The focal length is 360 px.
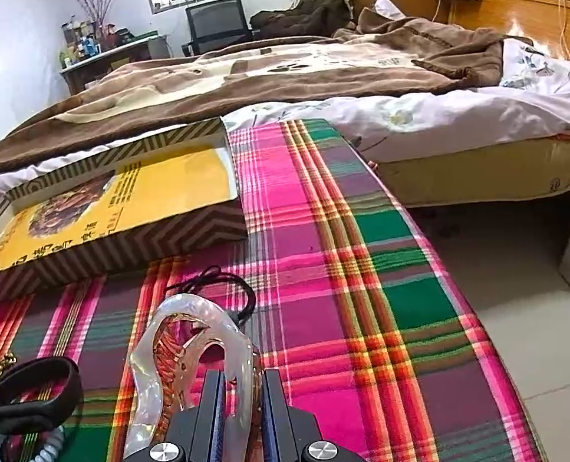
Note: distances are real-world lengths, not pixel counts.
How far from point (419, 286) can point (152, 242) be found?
18.7cm

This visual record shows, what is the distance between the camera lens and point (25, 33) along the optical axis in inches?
67.69

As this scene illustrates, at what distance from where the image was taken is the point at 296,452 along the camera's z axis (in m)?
0.071

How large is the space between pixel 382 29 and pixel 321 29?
0.684 m

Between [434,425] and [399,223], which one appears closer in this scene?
[434,425]

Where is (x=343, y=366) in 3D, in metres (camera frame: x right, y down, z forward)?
(0.031, 0.067, 0.173)

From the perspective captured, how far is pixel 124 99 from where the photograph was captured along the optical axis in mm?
1017

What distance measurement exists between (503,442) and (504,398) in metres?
0.024

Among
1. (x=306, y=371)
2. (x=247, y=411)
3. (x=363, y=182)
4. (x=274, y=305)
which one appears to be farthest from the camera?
(x=363, y=182)

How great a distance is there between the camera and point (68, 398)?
0.486ft

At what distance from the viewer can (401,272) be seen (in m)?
0.223

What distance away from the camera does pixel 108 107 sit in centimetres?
98.4

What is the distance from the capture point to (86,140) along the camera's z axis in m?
0.767

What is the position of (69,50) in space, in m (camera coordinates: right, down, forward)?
(-1.570, -1.491, 2.203)

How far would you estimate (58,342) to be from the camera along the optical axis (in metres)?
0.207

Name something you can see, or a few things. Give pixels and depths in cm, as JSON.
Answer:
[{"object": "bed", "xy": [300, 72], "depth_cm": 103.5}]

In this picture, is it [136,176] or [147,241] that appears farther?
[136,176]

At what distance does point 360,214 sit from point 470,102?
62.4 centimetres
